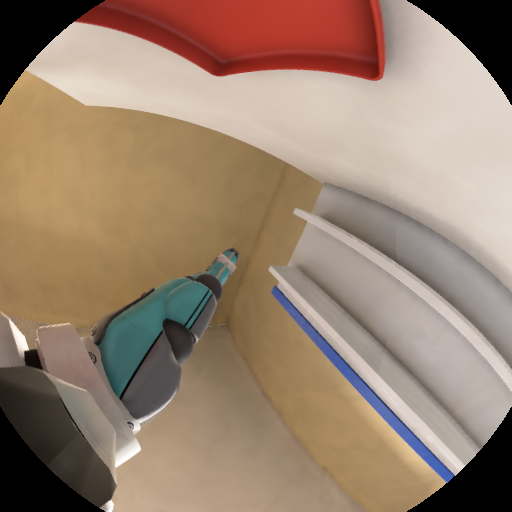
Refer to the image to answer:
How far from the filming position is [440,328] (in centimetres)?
30.5

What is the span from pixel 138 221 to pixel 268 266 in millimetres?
1674

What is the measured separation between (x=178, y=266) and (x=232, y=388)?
6.204 feet

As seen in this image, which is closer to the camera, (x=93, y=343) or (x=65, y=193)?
(x=93, y=343)

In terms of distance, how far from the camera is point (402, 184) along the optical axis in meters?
0.249

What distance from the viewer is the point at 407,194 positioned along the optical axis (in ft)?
0.909

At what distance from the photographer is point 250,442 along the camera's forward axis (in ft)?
4.451

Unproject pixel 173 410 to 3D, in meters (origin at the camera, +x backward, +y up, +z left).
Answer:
(-1.452, -1.904, 1.017)

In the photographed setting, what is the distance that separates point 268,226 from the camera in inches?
94.05

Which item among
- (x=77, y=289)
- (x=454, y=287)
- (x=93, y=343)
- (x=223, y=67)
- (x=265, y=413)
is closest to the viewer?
(x=93, y=343)

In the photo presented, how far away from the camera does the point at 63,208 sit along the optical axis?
40.30 inches

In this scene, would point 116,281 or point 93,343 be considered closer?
point 93,343

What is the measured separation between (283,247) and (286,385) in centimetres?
177.8

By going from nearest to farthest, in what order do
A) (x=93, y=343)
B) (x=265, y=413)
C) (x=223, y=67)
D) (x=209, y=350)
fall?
(x=93, y=343) < (x=223, y=67) < (x=265, y=413) < (x=209, y=350)

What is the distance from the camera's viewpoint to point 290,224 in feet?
6.759

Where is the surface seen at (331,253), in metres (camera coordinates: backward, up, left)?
(-0.689, 0.010, -0.309)

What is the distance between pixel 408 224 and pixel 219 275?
0.639m

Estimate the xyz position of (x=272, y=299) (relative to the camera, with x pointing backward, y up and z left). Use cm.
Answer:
(-222.1, -55.2, -21.0)

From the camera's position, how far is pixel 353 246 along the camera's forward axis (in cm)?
46.0

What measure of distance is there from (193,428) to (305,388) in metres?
1.451

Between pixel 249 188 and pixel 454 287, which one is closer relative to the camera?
pixel 454 287

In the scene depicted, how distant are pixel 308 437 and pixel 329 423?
0.515 m

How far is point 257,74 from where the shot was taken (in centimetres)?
12.6
